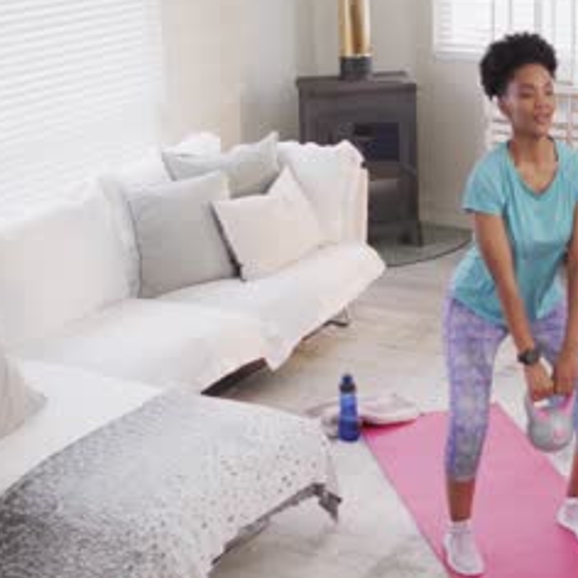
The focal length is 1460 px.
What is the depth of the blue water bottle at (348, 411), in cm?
459.0
